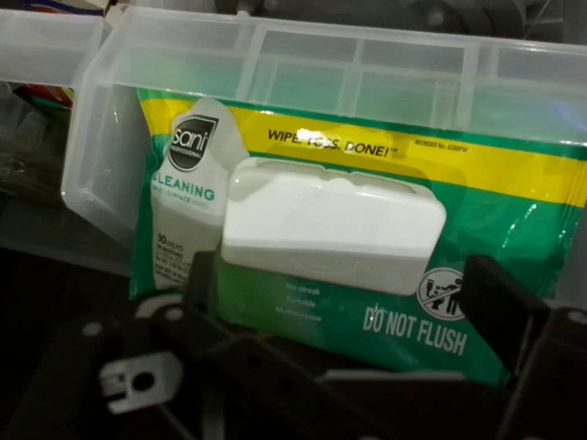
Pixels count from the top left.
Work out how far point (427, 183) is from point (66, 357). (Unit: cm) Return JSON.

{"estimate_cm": 19.9}

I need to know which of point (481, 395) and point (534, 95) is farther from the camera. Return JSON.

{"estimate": "point (534, 95)"}

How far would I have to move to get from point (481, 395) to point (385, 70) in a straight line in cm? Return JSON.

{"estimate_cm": 16.4}

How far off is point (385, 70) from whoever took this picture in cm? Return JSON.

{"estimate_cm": 21.8}

